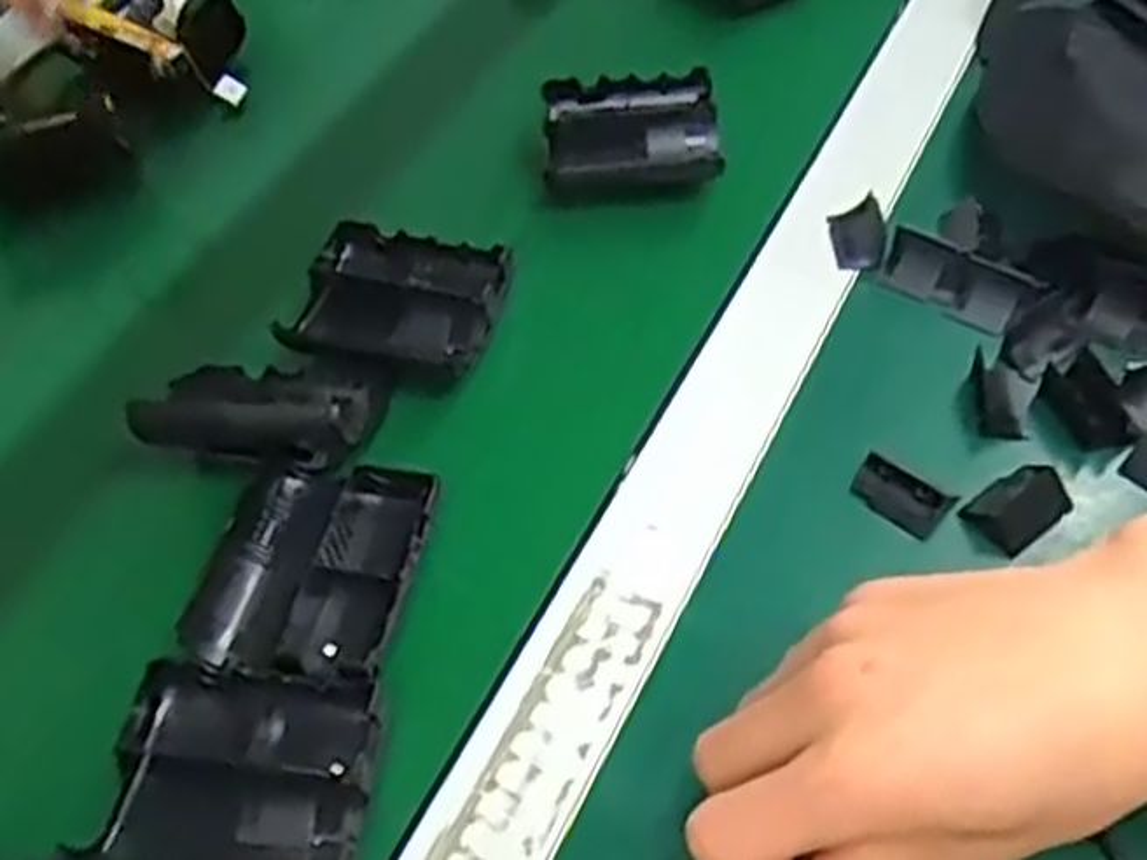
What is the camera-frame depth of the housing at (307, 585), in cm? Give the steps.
Edges: (178, 643), (437, 481)
Real size parallel to the image plane ≈ 10.4 cm
Size in the image = √((437 − 178)² + (643 − 481)²) = 305 px
Focal length ≈ 1200 px
Distance = focal length × real size / size in the image = 1200 × 10.4 / 305 = 40.9 cm
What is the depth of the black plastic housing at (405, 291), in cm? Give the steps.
Edges: (310, 271), (501, 311)
Real size parallel to the image plane ≈ 7.9 cm
Size in the image = √((501 − 310)² + (311 − 271)²) = 195 px
Distance = focal length × real size / size in the image = 1200 × 7.9 / 195 = 48.6 cm
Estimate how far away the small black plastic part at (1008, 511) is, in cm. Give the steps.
Edges: (983, 536), (1058, 475)
Real size parallel to the image plane ≈ 3.4 cm
Size in the image = √((1058 − 983)² + (536 − 475)²) = 97 px
Distance = focal length × real size / size in the image = 1200 × 3.4 / 97 = 42.1 cm
